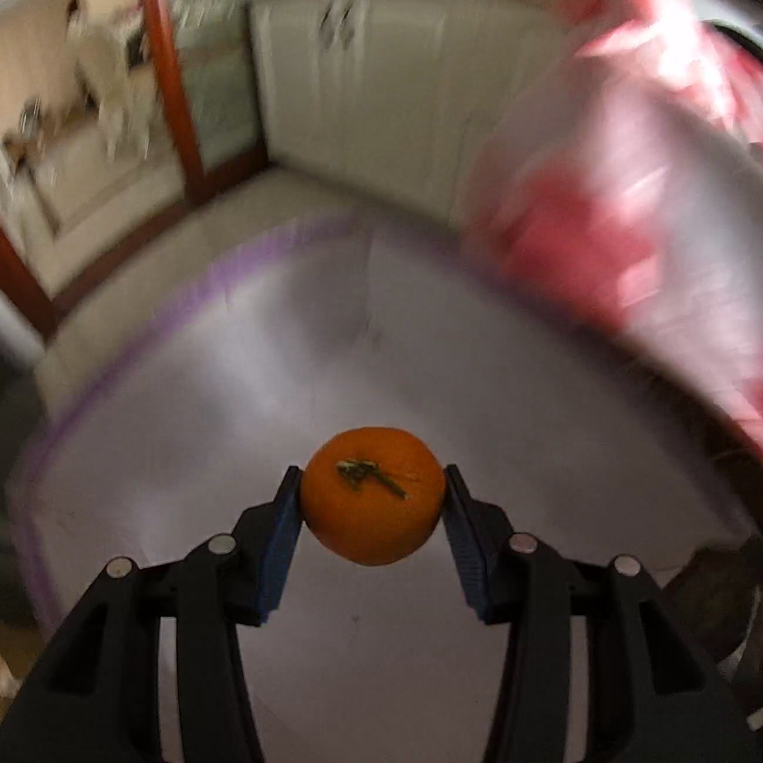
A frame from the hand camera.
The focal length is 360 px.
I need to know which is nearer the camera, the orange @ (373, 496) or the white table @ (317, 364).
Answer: The orange
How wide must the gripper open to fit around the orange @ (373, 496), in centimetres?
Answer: 4.1 cm
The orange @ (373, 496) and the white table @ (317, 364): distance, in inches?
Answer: 6.7 in
